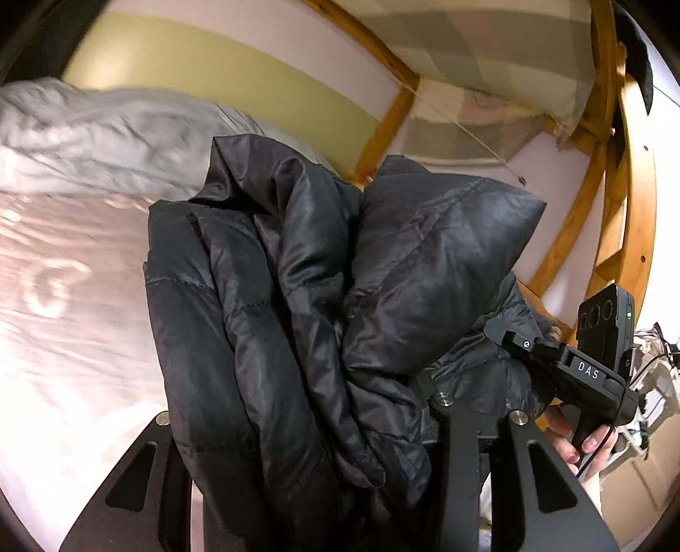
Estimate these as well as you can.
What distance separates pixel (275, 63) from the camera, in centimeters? ~76.4 cm
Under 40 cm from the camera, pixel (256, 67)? no
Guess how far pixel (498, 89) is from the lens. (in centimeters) ~67.7 cm
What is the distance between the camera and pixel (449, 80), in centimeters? ~87.4 cm
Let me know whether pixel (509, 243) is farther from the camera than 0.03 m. yes
